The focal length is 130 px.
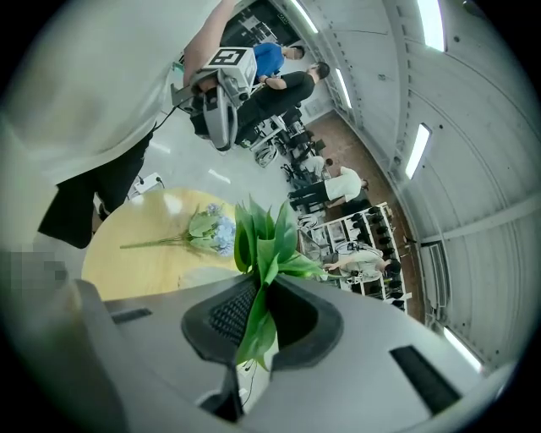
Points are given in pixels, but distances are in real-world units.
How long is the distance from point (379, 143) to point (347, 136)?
1.172 metres

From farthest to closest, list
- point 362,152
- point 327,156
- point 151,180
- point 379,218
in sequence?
point 327,156, point 362,152, point 379,218, point 151,180

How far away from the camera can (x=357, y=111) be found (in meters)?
2.852

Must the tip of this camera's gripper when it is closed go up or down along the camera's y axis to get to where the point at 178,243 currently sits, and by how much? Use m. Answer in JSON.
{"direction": "down", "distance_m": 0.031}

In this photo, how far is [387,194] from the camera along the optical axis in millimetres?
2616

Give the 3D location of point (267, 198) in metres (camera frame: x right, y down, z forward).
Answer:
(-0.030, -0.235, 2.254)

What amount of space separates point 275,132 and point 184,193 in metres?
2.111

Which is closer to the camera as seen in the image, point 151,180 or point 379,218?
point 151,180

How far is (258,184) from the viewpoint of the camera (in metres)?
2.154

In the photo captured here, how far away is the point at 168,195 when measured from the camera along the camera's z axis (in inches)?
12.17

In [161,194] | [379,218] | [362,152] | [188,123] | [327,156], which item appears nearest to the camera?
[161,194]

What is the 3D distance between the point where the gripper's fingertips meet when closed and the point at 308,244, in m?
1.232

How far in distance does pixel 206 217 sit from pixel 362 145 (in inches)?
187.22

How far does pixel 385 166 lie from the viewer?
270.0 cm

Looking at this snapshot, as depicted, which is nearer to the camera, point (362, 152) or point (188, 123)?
point (188, 123)

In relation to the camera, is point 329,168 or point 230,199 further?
point 329,168

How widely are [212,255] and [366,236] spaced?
2.995 m

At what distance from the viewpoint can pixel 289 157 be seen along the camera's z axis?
4.387m

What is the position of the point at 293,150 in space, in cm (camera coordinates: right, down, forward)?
(95.7, -240.0, 466.9)

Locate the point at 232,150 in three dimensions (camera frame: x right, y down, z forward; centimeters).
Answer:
(-57.4, -95.7, 187.0)

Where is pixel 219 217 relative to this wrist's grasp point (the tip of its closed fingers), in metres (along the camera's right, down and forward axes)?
(-0.130, -0.036, 0.231)

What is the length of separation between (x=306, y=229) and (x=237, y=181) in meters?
1.961

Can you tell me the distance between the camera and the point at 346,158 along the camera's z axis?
3.497 metres

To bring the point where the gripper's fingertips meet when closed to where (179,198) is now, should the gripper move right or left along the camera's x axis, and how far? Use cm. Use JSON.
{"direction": "left", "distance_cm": 26.0}

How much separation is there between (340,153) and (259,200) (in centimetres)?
342.5

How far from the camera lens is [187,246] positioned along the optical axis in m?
0.309

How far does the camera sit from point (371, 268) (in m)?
1.352
